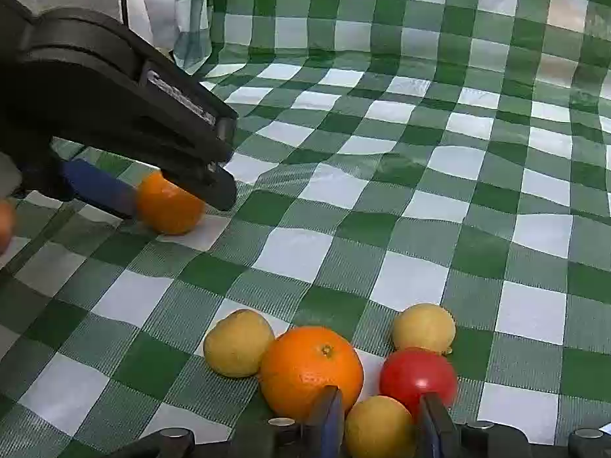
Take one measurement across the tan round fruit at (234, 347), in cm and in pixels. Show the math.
Physical span ≈ 2.8 cm
Edge pixels: (220, 373), (254, 311)
Apparent span = √((254 − 220)² + (373 − 311)²) = 71 px
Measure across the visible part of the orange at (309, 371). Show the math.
Physical span ≈ 3.7 cm
Edge pixels: (259, 380), (360, 363)
Apparent span = √((360 − 259)² + (380 − 363)²) = 102 px
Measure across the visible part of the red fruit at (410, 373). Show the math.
Physical span ≈ 2.9 cm
Edge pixels: (387, 358), (452, 403)
Apparent span = √((452 − 387)² + (403 − 358)²) = 79 px
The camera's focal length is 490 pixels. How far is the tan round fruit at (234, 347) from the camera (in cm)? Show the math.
Depth = focal length × physical span / apparent span = 490 × 2.8 / 71 = 19.3 cm
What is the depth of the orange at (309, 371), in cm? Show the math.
Depth = focal length × physical span / apparent span = 490 × 3.7 / 102 = 17.8 cm
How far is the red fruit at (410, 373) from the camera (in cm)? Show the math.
Depth = focal length × physical span / apparent span = 490 × 2.9 / 79 = 18.0 cm
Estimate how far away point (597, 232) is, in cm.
26.4
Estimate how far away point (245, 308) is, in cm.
21.5
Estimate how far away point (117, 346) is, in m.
0.191
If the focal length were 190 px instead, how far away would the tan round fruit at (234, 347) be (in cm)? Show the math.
Depth = focal length × physical span / apparent span = 190 × 2.8 / 71 = 7.5 cm
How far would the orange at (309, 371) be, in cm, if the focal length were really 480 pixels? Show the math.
Depth = focal length × physical span / apparent span = 480 × 3.7 / 102 = 17.4 cm
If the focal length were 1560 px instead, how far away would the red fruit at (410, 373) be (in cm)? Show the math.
Depth = focal length × physical span / apparent span = 1560 × 2.9 / 79 = 57.3 cm
